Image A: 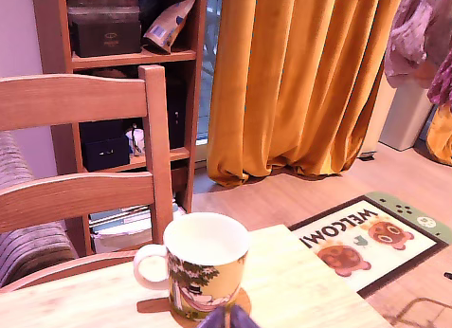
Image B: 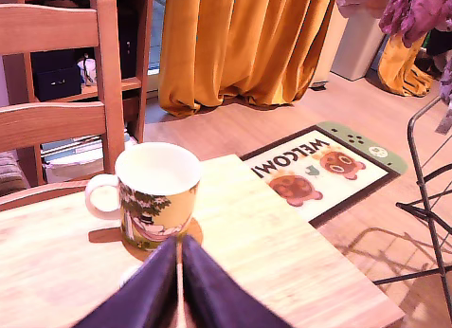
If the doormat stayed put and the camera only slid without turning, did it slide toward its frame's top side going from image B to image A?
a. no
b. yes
b
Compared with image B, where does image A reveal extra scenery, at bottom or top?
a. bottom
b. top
b
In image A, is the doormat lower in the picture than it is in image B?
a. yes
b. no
a
